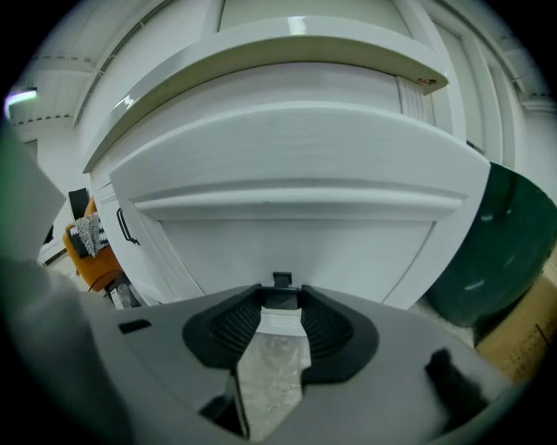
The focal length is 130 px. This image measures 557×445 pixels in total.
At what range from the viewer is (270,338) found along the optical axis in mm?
421

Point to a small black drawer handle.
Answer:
[280, 281]
